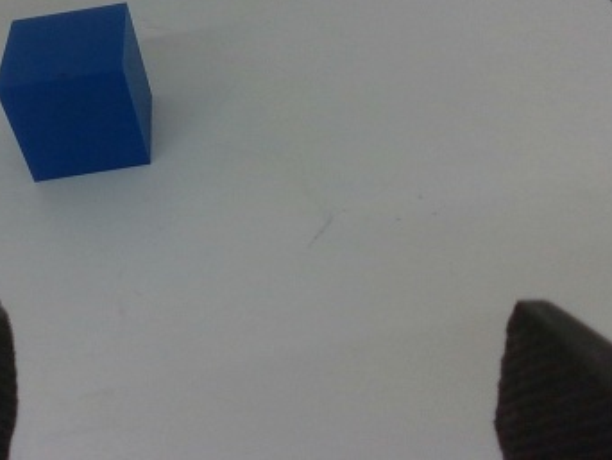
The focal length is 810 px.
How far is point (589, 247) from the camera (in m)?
0.274
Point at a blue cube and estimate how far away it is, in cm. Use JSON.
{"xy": [70, 86], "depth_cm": 31.3}
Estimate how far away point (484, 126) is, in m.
0.330
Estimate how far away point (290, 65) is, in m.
0.385
